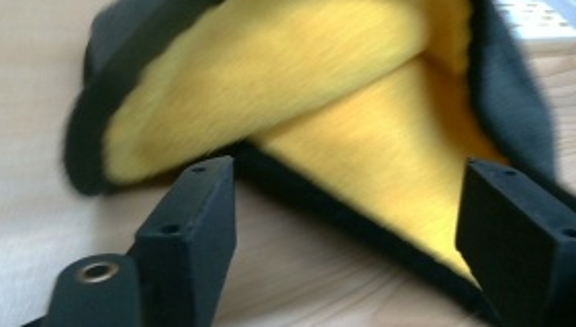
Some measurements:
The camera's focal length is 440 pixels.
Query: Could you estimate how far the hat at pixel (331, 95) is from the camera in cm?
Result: The depth of the hat at pixel (331, 95) is 15.3 cm.
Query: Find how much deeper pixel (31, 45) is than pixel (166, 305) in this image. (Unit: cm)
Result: The difference in camera distance, pixel (31, 45) minus pixel (166, 305), is 12.2 cm.
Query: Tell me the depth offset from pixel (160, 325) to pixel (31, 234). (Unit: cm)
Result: The extra depth of pixel (31, 234) over pixel (160, 325) is 7.3 cm.
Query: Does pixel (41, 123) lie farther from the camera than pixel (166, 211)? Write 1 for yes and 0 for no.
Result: 1
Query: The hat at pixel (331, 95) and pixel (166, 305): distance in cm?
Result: Straight-line distance, the hat at pixel (331, 95) to pixel (166, 305): 9.9 cm.
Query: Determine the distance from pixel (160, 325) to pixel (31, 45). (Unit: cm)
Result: The distance of pixel (160, 325) from pixel (31, 45) is about 17.0 cm.
